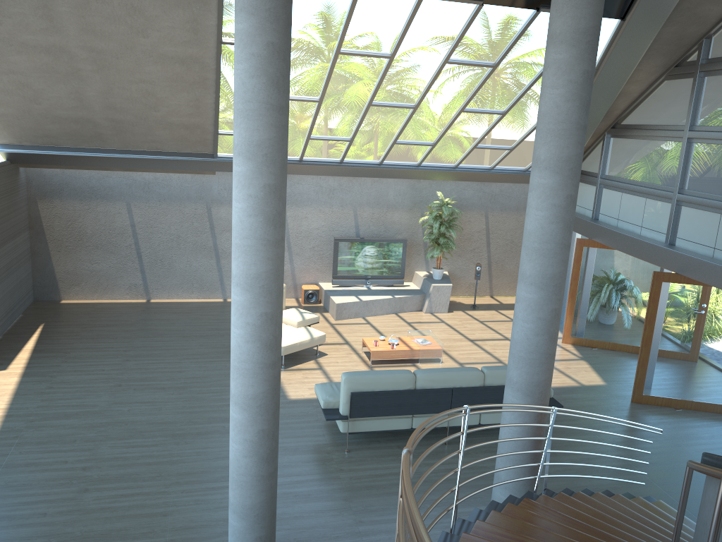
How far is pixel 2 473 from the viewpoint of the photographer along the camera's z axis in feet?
21.2

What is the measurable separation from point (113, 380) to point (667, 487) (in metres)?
7.20

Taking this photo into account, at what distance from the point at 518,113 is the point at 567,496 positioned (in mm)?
6774

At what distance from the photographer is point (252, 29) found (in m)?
4.04

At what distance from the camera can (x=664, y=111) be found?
31.1ft

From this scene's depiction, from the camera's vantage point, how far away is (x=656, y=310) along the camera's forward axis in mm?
8813

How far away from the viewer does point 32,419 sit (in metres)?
7.61

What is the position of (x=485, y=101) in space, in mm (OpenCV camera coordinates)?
(1957, -2667, 9834)

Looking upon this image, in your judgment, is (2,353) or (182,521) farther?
(2,353)

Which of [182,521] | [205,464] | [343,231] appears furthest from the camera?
[343,231]

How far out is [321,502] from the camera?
20.7 feet

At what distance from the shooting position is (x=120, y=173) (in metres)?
12.0

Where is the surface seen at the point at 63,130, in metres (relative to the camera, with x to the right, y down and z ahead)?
(-4.78, -2.26, 10.03)

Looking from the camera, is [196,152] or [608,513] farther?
[196,152]

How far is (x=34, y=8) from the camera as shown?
23.7 feet

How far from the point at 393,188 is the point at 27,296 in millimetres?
7496

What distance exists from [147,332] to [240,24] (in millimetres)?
7806

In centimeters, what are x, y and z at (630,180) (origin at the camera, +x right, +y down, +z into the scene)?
(446, -150, 1033)

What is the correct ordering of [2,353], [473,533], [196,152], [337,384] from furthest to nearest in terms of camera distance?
[196,152], [2,353], [337,384], [473,533]

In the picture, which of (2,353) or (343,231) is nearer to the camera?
(2,353)

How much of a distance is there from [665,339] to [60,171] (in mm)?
10763

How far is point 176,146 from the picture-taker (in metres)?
10.8

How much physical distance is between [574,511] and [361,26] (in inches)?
236
